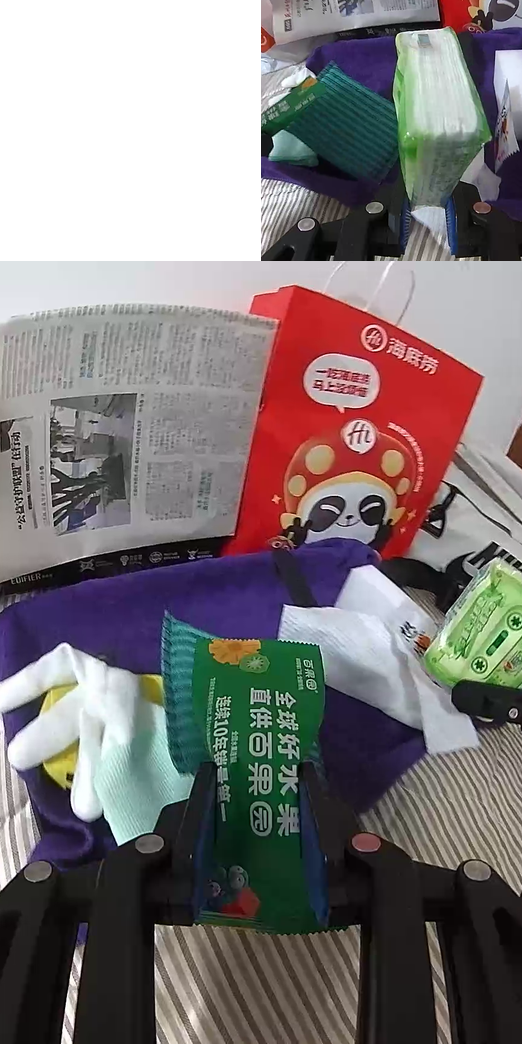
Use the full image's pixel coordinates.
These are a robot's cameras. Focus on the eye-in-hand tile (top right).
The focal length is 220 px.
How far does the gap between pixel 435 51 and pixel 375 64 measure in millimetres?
254

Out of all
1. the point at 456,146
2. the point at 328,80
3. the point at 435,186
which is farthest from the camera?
the point at 328,80

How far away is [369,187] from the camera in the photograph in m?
0.18

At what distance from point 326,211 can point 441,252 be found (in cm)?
12.5

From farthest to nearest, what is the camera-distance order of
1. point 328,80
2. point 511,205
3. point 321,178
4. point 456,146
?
point 328,80, point 321,178, point 511,205, point 456,146

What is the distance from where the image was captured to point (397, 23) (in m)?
0.31

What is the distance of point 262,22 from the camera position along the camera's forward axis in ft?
0.98

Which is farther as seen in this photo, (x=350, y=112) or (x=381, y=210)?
(x=350, y=112)

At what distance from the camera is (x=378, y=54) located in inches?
11.99

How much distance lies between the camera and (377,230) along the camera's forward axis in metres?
0.08

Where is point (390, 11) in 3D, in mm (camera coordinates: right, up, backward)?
(-6, 166, -280)

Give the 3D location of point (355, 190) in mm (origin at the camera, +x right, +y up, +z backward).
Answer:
(-32, -51, -183)

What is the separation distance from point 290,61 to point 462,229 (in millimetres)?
440

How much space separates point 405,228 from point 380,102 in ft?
0.53

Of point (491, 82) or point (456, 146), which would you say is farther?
point (491, 82)

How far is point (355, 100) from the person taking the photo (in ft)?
0.73

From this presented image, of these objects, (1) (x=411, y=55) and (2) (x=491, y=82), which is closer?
(1) (x=411, y=55)

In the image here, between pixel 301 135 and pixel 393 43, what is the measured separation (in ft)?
0.57

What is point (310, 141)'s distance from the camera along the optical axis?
0.691 feet

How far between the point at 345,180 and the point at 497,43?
23.2 cm

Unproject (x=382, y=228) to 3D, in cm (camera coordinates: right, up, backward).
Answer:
(-0.4, -3.7, -7.8)

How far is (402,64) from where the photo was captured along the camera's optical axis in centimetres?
6.9

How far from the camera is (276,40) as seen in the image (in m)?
0.31
